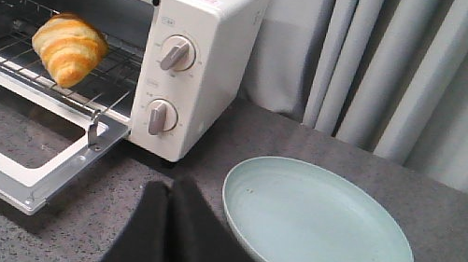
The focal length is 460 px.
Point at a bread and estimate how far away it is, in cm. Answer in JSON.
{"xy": [68, 45], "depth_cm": 51.4}
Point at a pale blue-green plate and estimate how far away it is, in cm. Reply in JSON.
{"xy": [311, 227], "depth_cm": 50.2}
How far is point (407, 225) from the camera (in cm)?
55.3
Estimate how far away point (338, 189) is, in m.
0.557
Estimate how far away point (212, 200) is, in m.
0.507
